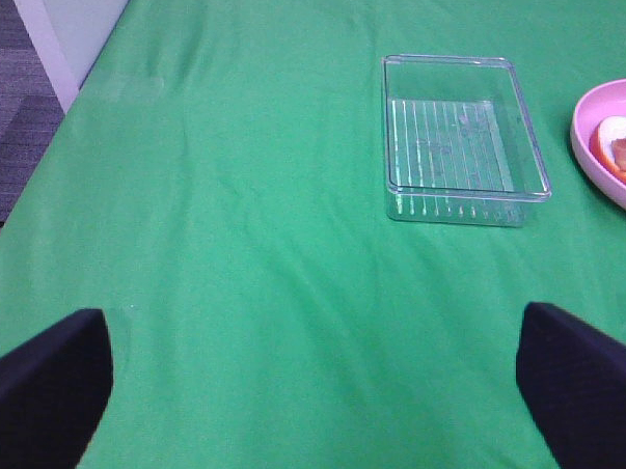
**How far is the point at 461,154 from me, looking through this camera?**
0.51 meters

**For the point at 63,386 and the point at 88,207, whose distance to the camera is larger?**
the point at 88,207

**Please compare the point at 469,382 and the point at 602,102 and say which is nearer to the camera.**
the point at 469,382

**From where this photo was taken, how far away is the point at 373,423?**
0.36 meters

